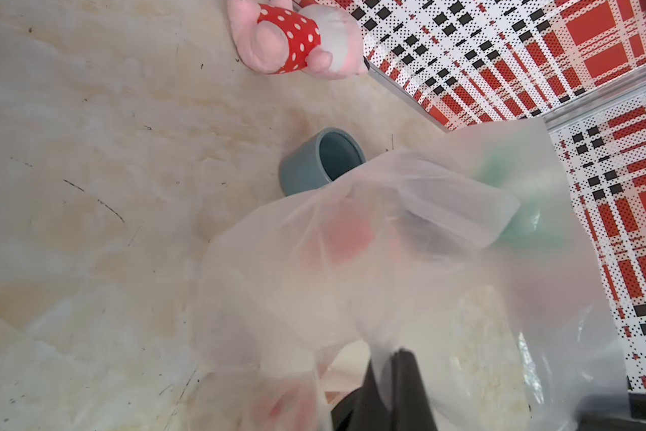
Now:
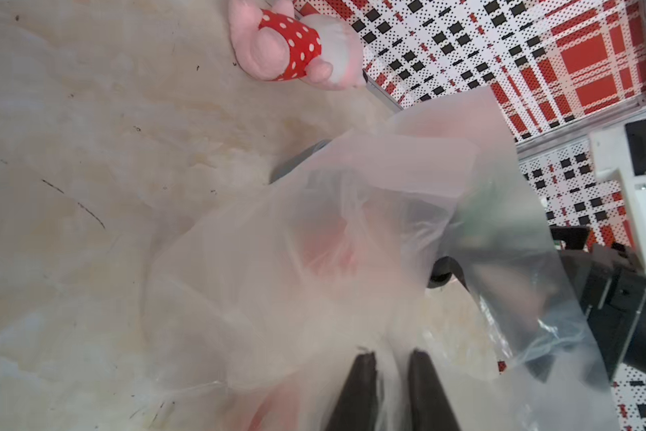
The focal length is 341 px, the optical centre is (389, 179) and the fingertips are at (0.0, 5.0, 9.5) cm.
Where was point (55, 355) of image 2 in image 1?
[87, 339]
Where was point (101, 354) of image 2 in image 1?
[129, 337]
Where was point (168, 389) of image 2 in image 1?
[193, 369]
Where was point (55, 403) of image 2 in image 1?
[90, 381]
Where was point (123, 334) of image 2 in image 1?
[148, 320]
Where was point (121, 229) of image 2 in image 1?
[139, 222]
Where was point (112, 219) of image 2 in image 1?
[130, 213]
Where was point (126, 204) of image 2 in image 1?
[142, 199]
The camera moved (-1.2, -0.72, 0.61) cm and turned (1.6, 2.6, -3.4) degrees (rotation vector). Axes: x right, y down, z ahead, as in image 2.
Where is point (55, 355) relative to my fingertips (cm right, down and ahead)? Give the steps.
In image 1: (87, 339)
Lens distortion: small
Corrected for the turn = (87, 339) rotated by (-1.6, -2.6, 3.4) degrees = (44, 338)
Shift in y = 338 - 355 = -17 px
Pixels from centre = 338 - 179 = 159 px
Depth = (focal length × move down - pixels from centre × move ahead) / shift = (341 × (-0.72) - 159 × 0.61) / (-17) = (-245.52 - 96.99) / (-17) = -342.51 / (-17) = 20.1 cm
Right of the camera ≈ -19.8 cm
Down from the camera ≈ 9.8 cm
From the fingertips = (right, down, depth) - fingertips = (-19.8, 9.8, 20.1) - (0.0, 5.0, 9.5) = (-19.8, 4.8, 10.6) cm
Between the fingers? no
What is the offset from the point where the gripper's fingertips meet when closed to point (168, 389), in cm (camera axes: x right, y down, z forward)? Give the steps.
In image 1: (193, 369)
Lens distortion: small, but non-square pixels can throw off triangulation
Depth by eye ≈ 25.0 cm
Right of the camera ≈ -16.3 cm
Down from the camera ≈ 14.5 cm
From the fingertips = (right, down, depth) - fingertips = (-16.3, 14.5, 25.0) - (0.0, 5.0, 9.5) = (-16.3, 9.5, 15.5) cm
Between the fingers? no
